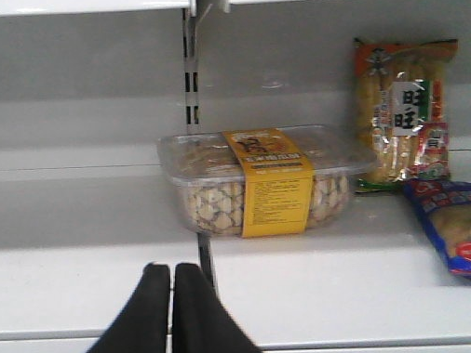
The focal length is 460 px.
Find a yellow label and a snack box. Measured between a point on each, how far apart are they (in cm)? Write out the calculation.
Yellow label: at (277, 169), depth ~ 49.4 cm
Snack box: at (213, 210), depth ~ 52.0 cm
Gap in the image plane ~ 8.1 cm
Depth gap = 52.0 - 49.4 = 2.6 cm
Total distance = sqrt(gap in the image plane**2 + depth gap**2) = sqrt(8.1**2 + 2.6**2) = 8.5 cm
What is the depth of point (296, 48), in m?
0.645
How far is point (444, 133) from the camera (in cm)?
61.7
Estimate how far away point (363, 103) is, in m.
0.633
